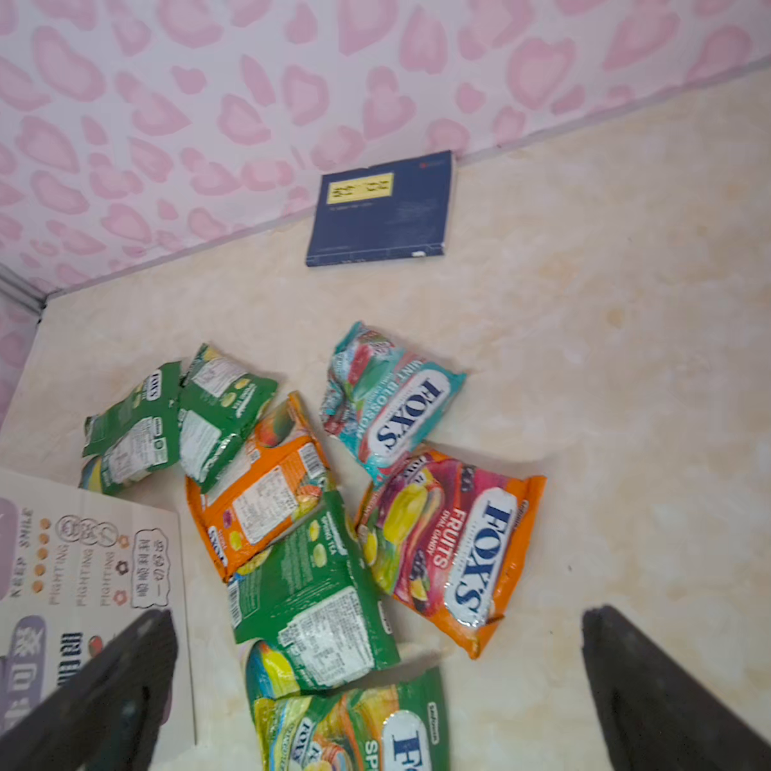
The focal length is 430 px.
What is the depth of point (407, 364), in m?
0.422
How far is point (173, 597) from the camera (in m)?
0.431
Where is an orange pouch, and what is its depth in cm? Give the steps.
Pixel: (444, 523)
Edges: (356, 527), (522, 571)
Size in the image = √((522 - 356)² + (571 - 527)²) = 172 px
Physical size ≈ 14.4 cm
Distance from the camera = focal length · physical size / size in the image = 430 · 14.4 / 172 = 36.0 cm
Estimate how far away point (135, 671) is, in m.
0.081
